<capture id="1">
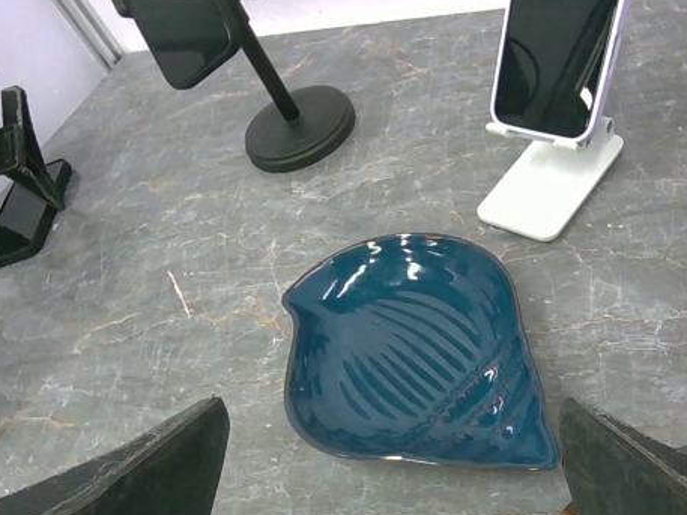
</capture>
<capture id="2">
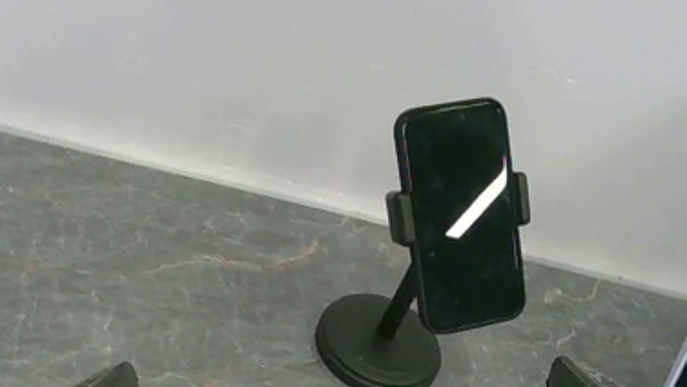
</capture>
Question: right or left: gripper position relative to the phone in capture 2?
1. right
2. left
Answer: 2

